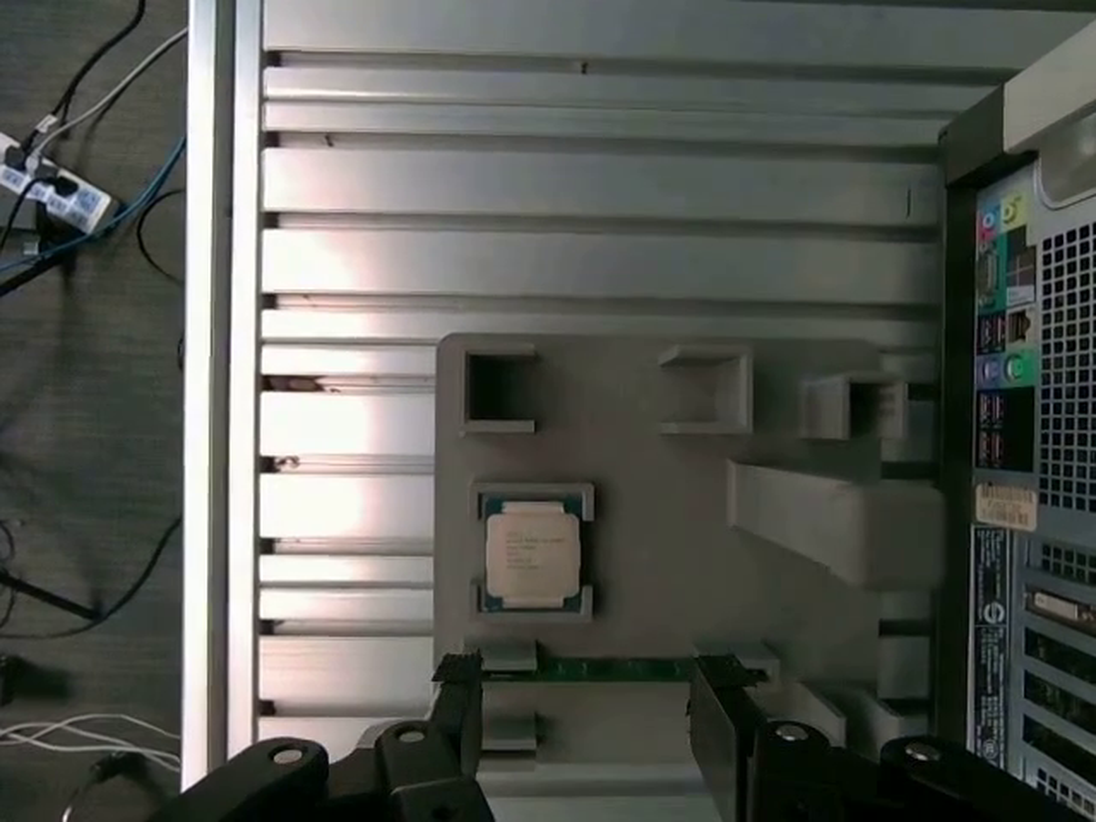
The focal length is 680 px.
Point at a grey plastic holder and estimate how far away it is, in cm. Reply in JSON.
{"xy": [877, 535], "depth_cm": 19.0}
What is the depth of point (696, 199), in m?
0.33
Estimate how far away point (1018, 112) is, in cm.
27.3
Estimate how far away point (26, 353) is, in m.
1.14
